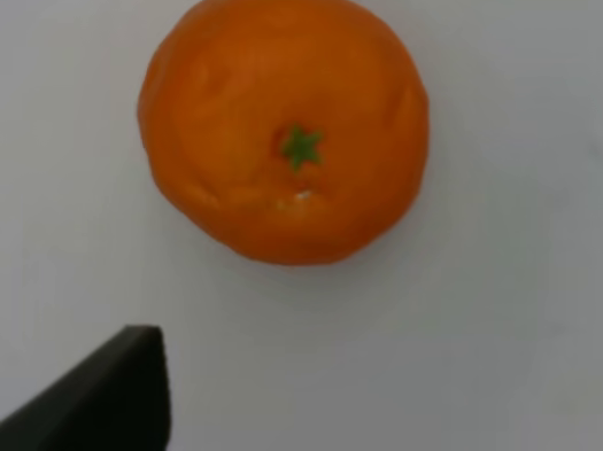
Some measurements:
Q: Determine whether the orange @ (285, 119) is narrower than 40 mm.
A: No
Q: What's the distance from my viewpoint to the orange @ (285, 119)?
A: 15.1 cm
